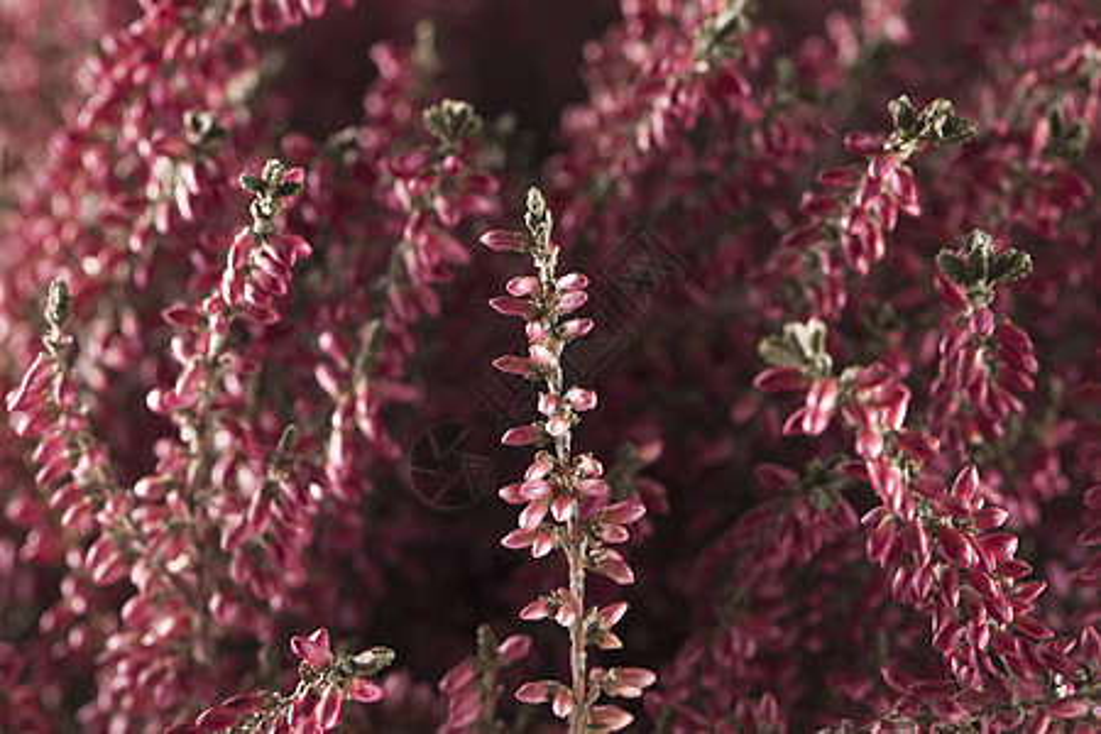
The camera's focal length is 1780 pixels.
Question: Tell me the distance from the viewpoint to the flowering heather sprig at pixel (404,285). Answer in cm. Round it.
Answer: About 29 centimeters.

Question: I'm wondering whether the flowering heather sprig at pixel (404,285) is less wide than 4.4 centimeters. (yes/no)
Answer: Yes.

